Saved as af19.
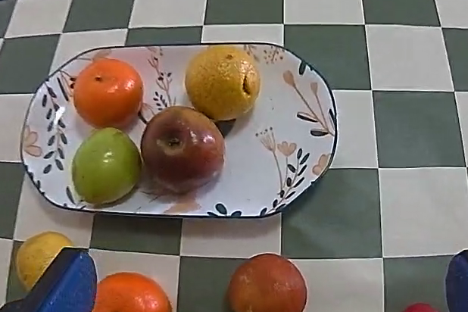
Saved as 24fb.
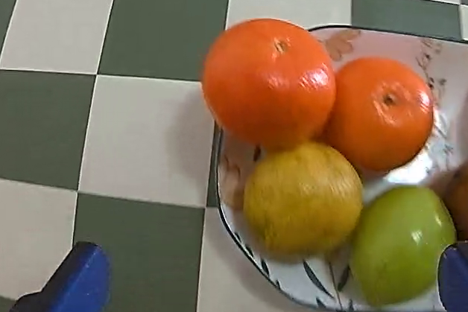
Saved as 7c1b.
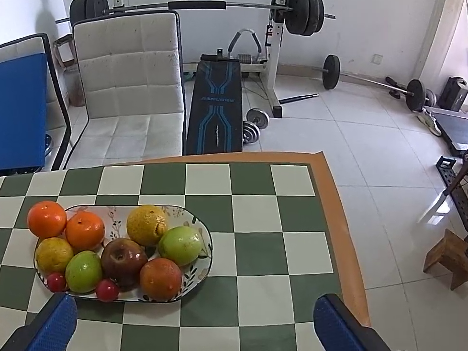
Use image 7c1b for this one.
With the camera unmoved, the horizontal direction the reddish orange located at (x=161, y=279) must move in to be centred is right.
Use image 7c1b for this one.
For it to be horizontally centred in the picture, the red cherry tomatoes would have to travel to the right.
